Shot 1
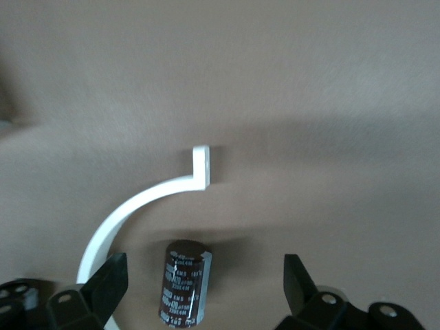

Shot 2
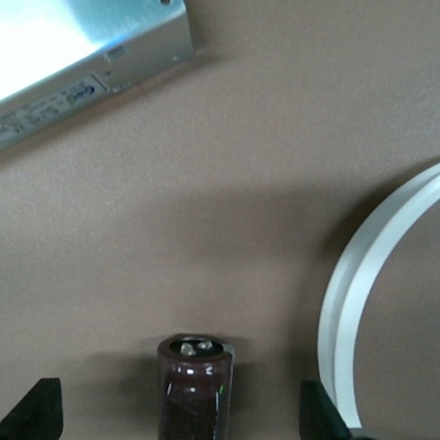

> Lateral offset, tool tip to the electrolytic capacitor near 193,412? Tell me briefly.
Maybe 0.006 m to the right.
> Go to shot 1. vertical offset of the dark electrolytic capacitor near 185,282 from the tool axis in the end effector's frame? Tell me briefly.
0.007 m down in the tool frame.
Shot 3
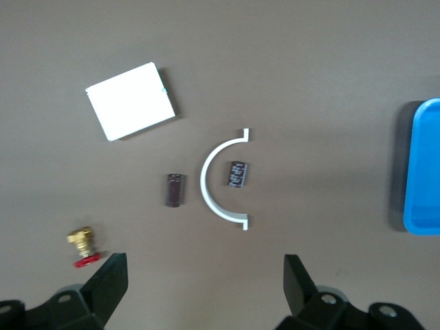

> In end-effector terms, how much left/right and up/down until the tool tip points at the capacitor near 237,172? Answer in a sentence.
Translate 0.039 m to the right and 0.023 m up.
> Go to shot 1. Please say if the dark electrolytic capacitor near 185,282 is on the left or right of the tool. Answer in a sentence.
That's left.
